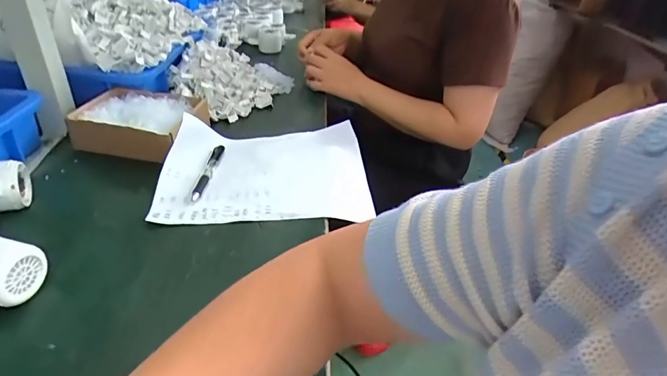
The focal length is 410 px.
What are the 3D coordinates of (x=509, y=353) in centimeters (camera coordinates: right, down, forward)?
(8.7, 8.1, 20.5)

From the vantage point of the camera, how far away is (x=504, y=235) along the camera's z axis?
21.2cm

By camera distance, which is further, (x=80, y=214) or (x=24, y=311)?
(x=80, y=214)

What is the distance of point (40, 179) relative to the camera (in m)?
0.573

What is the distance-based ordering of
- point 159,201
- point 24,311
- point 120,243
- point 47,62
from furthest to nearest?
point 47,62 > point 159,201 > point 120,243 > point 24,311

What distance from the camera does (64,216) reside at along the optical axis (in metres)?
0.537

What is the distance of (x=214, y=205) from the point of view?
0.542 m

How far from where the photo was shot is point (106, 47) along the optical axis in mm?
710

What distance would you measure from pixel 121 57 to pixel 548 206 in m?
0.719

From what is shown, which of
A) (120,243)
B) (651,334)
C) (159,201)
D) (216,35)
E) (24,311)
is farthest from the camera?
(216,35)

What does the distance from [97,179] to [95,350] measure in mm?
316

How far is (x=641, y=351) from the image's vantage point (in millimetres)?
156

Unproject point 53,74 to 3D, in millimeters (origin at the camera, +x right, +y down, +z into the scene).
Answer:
(-428, -174, 634)

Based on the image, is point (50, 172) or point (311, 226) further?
point (50, 172)

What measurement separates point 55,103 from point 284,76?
433mm

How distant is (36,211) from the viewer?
0.527 m

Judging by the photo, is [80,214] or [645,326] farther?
[80,214]

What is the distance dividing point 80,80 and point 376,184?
652 millimetres

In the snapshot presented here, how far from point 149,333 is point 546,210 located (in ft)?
1.153

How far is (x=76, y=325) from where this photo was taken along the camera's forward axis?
39.0cm

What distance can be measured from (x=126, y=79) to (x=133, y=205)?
0.926ft

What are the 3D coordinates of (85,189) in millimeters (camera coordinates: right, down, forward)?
(-350, 2, 585)

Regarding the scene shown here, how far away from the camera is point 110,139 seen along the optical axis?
0.609m
